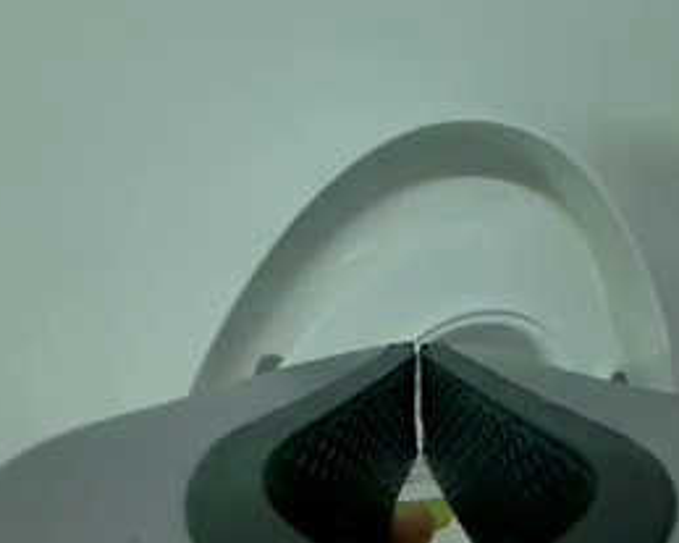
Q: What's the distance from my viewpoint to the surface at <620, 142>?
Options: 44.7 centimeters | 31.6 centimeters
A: 31.6 centimeters
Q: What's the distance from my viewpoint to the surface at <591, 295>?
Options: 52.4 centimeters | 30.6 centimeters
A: 30.6 centimeters
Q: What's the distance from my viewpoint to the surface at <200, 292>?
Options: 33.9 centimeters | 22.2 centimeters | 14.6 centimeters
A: 33.9 centimeters
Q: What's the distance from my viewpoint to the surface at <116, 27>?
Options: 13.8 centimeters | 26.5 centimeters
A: 26.5 centimeters
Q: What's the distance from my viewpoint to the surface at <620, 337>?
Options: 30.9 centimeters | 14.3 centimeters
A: 30.9 centimeters
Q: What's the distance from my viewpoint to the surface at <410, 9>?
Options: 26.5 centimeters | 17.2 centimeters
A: 26.5 centimeters
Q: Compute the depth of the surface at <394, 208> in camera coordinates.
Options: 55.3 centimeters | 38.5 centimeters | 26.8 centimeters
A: 26.8 centimeters
